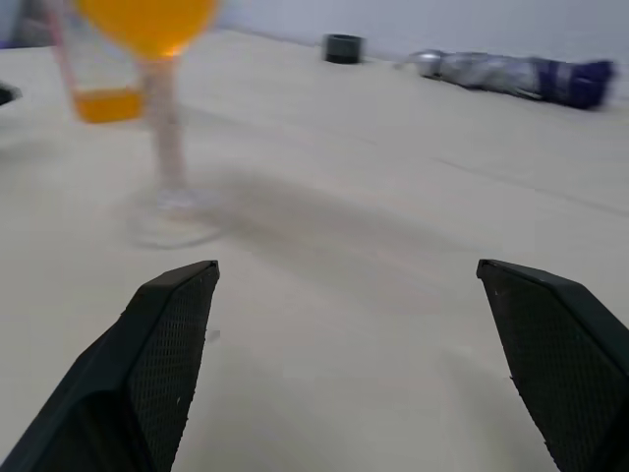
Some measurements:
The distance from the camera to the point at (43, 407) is 5.6 centimeters.
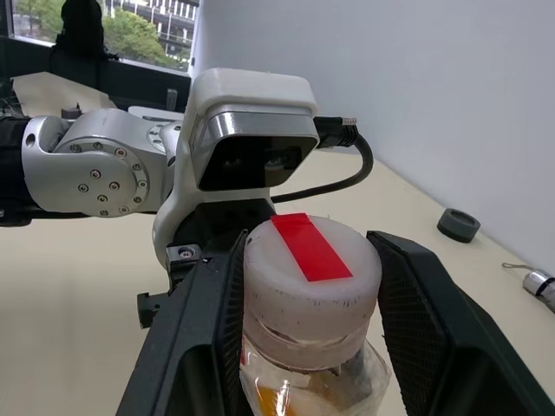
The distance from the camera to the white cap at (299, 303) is 8.2 centimeters.
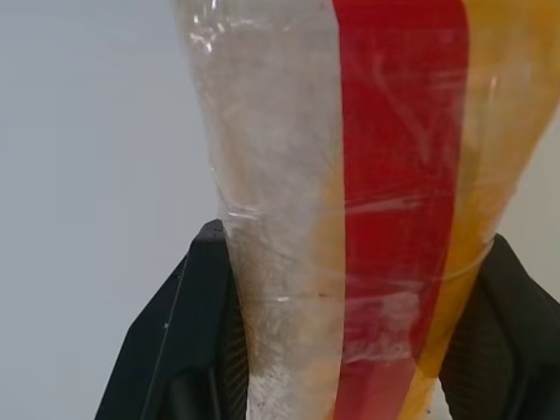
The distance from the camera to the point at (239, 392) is 7.4 centimeters.
